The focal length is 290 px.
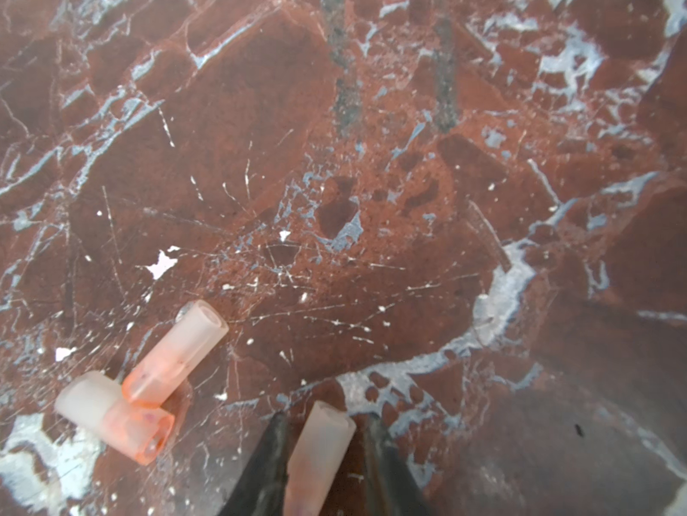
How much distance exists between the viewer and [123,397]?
3.64 inches

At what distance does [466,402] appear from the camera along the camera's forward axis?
0.105 metres

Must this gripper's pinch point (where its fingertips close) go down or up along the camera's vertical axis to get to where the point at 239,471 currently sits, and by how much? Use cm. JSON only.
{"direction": "down", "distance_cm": 2.0}

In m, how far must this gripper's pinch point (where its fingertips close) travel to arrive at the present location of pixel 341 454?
0.013

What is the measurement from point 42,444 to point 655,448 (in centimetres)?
21.7

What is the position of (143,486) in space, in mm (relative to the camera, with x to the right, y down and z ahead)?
(-72, 77, 98)

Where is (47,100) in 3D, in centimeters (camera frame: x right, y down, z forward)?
(-14.3, -7.1, 12.9)

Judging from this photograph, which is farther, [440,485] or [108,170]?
[108,170]

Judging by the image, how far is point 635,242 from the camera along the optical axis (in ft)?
0.380

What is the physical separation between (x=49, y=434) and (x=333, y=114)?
16.4 cm

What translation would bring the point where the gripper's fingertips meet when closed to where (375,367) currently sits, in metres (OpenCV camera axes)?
(0.019, -0.014, 0.013)

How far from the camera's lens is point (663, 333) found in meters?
0.110

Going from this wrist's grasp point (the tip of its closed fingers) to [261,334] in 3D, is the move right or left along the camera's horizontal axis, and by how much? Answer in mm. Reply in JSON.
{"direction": "left", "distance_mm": 23}

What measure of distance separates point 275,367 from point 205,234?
0.058 m

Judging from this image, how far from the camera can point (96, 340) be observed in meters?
0.108

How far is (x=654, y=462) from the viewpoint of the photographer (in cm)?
10.2

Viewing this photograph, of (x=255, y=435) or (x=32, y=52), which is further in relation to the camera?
(x=32, y=52)

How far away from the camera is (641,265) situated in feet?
0.375

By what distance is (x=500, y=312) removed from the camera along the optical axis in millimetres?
111

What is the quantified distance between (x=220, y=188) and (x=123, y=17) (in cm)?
10.4

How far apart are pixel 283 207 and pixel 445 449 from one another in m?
0.102

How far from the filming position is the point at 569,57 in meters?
0.131

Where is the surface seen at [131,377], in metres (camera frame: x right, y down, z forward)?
(-0.074, 0.039, 0.095)

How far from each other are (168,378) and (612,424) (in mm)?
151
